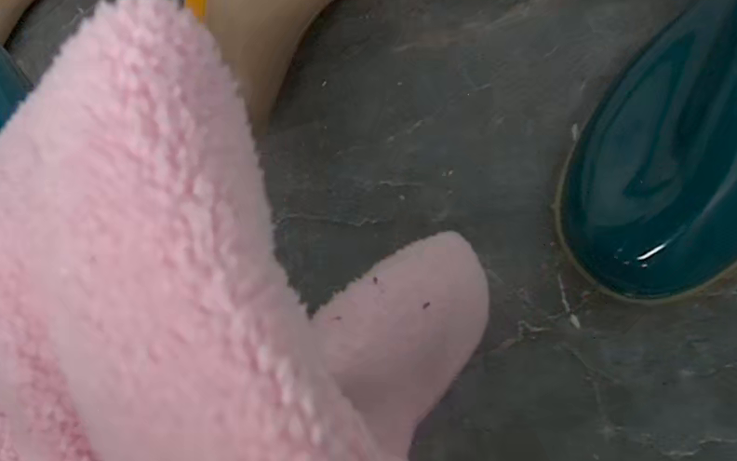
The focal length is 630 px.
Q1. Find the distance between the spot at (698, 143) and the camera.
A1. 26.5 centimetres.

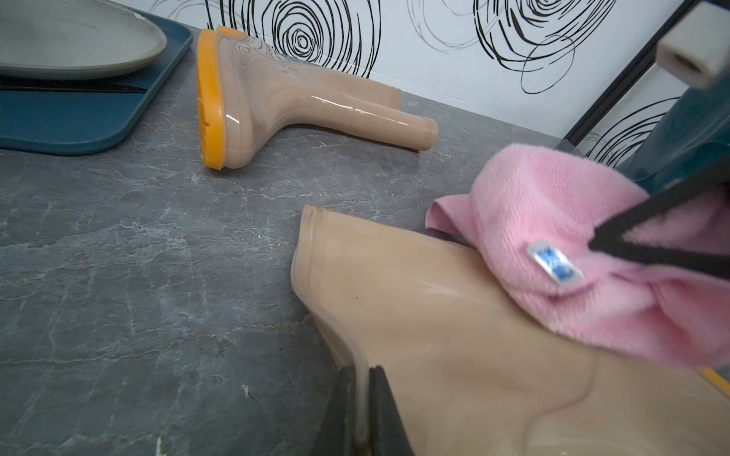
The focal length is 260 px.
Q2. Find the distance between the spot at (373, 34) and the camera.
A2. 50.7 centimetres.

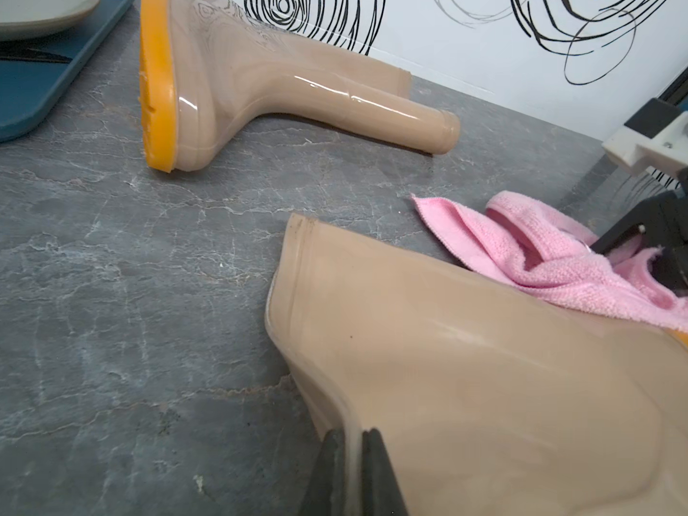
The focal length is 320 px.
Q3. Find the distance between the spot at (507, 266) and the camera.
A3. 25.0 centimetres.

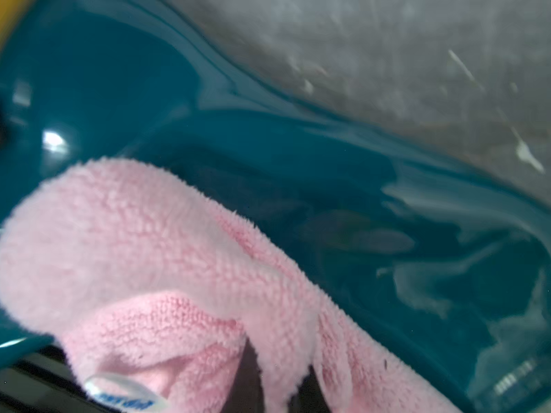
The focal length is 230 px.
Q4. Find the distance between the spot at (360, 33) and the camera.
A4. 11.4 centimetres.

